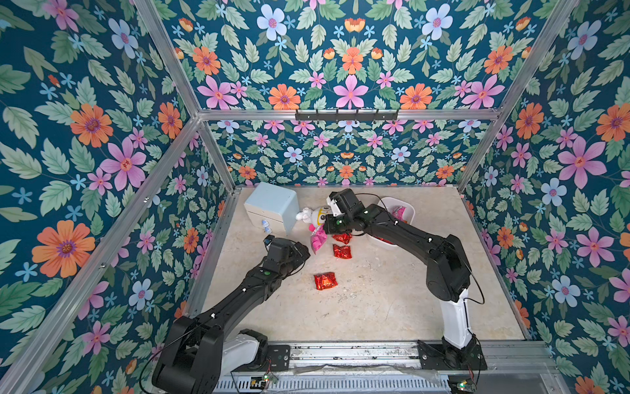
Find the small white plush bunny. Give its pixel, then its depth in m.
(304, 215), 1.057 m
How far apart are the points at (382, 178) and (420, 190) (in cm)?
20.8
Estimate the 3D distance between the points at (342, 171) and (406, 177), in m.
0.33
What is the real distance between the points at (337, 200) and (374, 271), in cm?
37.1
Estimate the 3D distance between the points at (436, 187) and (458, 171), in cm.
12.6
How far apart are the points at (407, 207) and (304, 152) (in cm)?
53.1
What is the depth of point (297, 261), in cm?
79.1
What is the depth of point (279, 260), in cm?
67.1
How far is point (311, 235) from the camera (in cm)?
87.1
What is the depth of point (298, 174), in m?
1.21
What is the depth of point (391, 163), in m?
1.16
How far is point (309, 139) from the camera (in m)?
1.06
